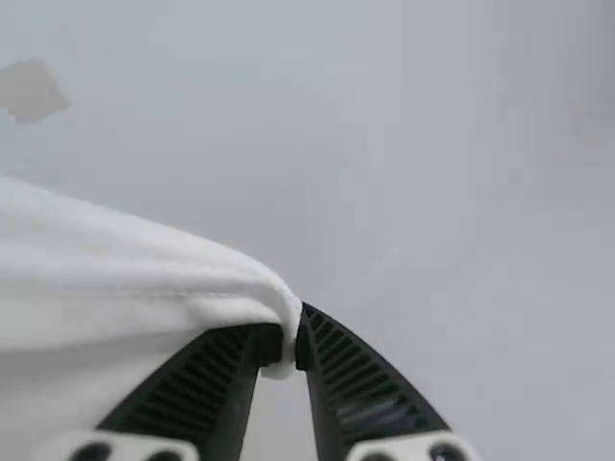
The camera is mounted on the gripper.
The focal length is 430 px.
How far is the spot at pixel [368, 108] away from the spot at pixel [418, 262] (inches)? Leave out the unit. 7.1
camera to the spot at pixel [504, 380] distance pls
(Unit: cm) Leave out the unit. 50.4
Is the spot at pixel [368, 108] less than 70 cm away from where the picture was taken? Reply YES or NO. YES.
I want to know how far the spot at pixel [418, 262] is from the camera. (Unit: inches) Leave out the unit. 19.2
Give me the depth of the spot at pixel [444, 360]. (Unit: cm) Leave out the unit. 49.5
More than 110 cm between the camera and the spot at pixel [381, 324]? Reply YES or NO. NO.
